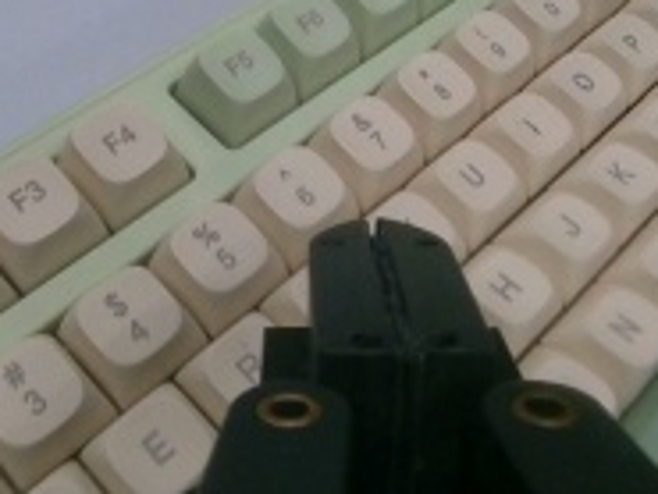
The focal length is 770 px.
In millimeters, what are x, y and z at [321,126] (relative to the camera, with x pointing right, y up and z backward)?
(-2, 24, -153)

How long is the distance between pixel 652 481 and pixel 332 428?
2.6 cm

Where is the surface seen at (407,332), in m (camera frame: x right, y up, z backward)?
(0.008, -0.009, -0.081)

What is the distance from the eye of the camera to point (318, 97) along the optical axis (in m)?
0.157

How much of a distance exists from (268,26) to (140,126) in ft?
0.117

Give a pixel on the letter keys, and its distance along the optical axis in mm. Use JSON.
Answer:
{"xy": [506, 289], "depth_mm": 136}

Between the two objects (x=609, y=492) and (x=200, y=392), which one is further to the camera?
(x=200, y=392)

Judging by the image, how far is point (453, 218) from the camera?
0.143 metres

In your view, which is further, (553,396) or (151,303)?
(151,303)

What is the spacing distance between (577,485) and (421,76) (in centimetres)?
10.7

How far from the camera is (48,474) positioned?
11.2 cm

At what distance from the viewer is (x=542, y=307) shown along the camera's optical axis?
0.135 meters

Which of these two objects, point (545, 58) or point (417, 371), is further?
point (545, 58)

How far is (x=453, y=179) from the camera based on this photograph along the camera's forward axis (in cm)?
14.7

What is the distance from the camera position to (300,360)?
0.087 metres

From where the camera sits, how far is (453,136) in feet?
0.509

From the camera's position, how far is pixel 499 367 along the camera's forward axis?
7.9 cm
